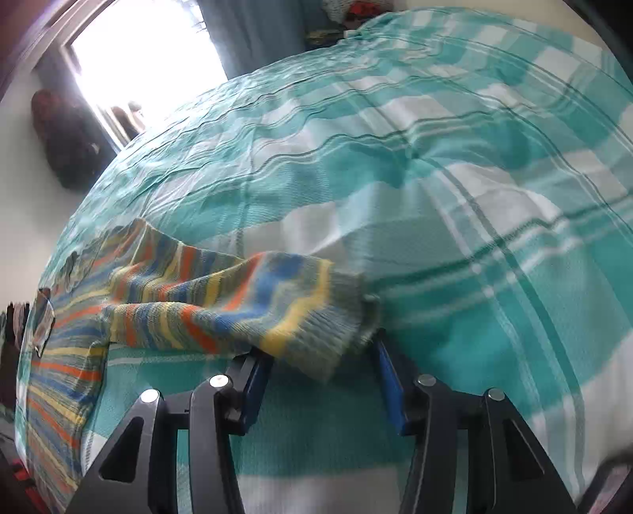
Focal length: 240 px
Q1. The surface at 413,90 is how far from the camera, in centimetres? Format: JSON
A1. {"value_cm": 24.9}

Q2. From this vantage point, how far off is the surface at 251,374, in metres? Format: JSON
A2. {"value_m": 0.083}

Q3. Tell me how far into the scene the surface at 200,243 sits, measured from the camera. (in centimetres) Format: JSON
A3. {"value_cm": 17.9}

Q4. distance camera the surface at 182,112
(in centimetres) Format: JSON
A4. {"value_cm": 71.2}

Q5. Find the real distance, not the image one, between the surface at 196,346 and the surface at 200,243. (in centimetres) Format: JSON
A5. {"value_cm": 9.2}

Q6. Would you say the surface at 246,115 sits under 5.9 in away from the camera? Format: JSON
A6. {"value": false}

